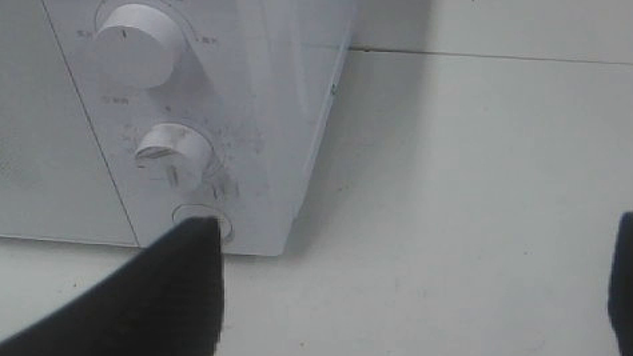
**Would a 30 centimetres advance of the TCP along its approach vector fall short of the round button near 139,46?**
No.

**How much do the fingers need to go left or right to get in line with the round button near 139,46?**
0.120 metres left.

